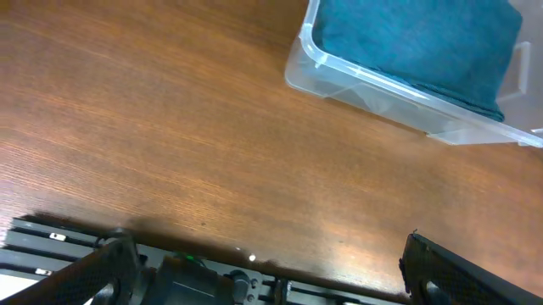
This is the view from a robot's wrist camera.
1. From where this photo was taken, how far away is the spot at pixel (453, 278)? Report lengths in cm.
7.0 centimeters
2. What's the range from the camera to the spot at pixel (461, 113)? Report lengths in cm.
34.4 centimeters
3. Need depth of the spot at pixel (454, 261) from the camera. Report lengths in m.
0.072 meters
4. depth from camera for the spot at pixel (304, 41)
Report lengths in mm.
301 millimeters
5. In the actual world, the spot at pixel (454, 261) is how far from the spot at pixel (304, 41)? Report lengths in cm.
27.5 centimeters
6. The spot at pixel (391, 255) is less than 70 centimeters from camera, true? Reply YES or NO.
YES
